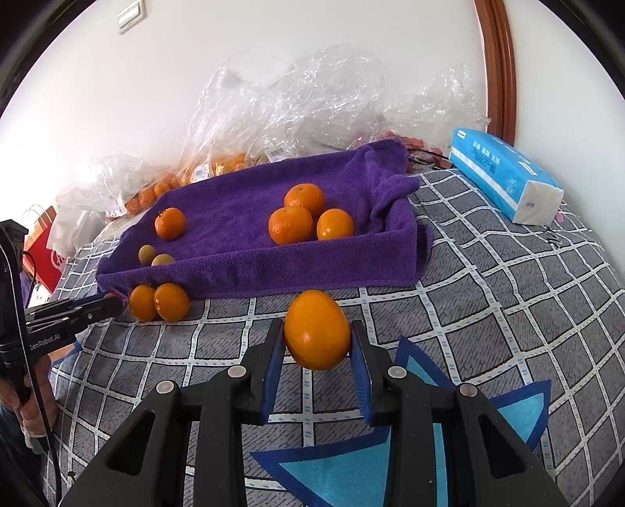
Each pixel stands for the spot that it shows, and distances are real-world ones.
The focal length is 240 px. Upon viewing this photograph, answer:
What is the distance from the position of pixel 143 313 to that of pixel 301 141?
311 millimetres

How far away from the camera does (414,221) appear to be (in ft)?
0.546

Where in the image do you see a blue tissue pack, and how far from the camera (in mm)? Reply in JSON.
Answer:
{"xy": [506, 175], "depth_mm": 180}

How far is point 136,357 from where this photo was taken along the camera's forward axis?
149 millimetres

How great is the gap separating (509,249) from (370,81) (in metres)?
0.263

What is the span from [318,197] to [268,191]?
0.367ft

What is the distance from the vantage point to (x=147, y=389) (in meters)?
0.126

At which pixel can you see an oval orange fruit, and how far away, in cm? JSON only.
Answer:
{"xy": [316, 329], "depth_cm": 10.2}

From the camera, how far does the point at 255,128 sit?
14.76 inches

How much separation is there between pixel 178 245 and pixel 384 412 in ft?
0.912

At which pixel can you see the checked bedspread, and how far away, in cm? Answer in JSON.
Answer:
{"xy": [508, 312], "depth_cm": 12.5}

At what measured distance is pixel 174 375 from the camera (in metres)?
0.137

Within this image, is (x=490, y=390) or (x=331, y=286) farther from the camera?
(x=331, y=286)

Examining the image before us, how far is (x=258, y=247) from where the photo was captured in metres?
0.225

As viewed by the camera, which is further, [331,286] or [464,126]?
[464,126]

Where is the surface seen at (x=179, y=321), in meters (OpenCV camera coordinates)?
(-0.118, 0.047, 0.178)

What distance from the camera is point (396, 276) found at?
0.163 metres

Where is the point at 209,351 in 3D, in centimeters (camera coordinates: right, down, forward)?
(-7.6, 6.0, 15.0)

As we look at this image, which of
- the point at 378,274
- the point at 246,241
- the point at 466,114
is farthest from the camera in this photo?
the point at 466,114

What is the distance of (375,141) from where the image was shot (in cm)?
30.5
